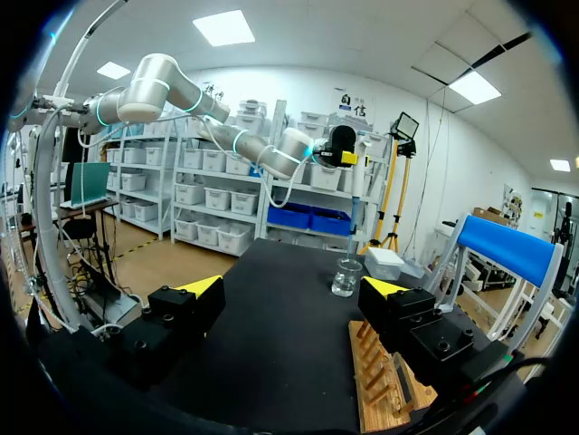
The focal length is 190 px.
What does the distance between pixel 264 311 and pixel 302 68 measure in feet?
9.21

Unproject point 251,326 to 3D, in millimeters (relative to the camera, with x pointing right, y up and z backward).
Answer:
(-77, -207, -297)

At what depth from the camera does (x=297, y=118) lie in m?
2.24

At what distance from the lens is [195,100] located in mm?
484

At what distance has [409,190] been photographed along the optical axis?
224.4cm

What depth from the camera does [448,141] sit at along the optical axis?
2.05m

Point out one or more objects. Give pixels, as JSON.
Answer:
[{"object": "beaker", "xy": [346, 277]}, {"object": "rack", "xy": [384, 381]}]

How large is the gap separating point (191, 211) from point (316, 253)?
2.26 m

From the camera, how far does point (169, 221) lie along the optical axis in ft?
7.74

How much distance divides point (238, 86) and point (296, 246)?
2548 mm

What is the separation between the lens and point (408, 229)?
7.624 feet

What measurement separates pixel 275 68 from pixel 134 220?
120.00 inches

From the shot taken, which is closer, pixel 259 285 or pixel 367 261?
pixel 259 285

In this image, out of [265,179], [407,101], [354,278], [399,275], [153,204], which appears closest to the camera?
[354,278]

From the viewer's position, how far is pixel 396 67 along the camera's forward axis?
1.56 metres

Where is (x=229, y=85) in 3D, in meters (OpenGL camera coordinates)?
(-0.931, 1.837, -2.225)

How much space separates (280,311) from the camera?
357 mm

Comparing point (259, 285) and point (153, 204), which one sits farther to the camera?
point (153, 204)
